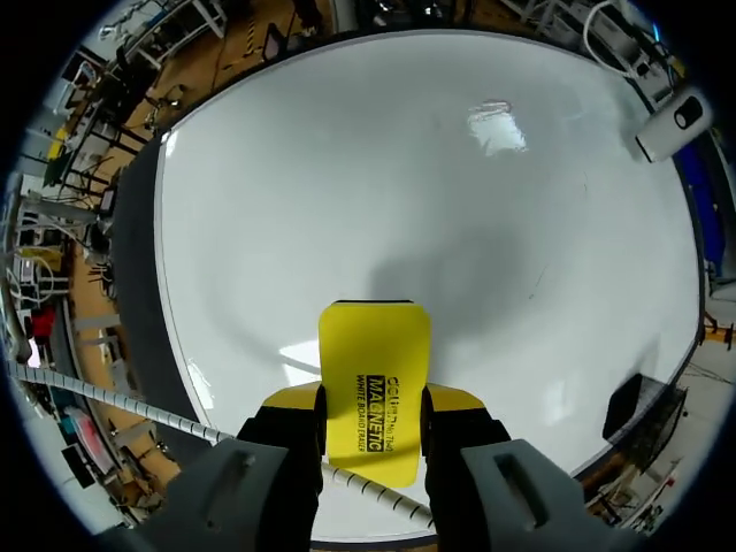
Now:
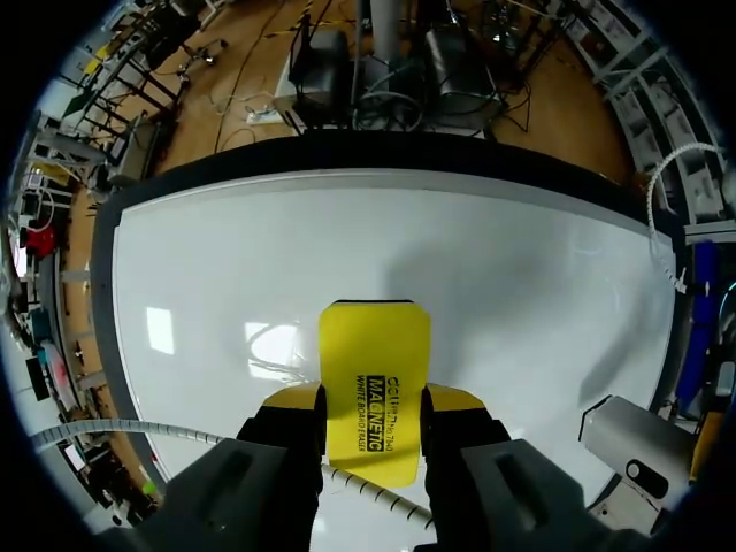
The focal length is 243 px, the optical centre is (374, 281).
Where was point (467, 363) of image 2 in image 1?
[547, 109]
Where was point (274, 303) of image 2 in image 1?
[400, 85]
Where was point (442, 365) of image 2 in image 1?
[534, 109]
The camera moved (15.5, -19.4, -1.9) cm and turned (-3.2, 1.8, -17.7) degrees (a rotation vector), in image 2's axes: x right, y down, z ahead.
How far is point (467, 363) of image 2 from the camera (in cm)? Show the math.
Same point in image 1: (547, 109)
Lens distortion: too large to triangulate
Estimated depth: about 17.5 cm
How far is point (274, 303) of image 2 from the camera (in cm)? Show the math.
Same point in image 1: (400, 85)
Lens distortion: too large to triangulate
Estimated depth: about 18.2 cm
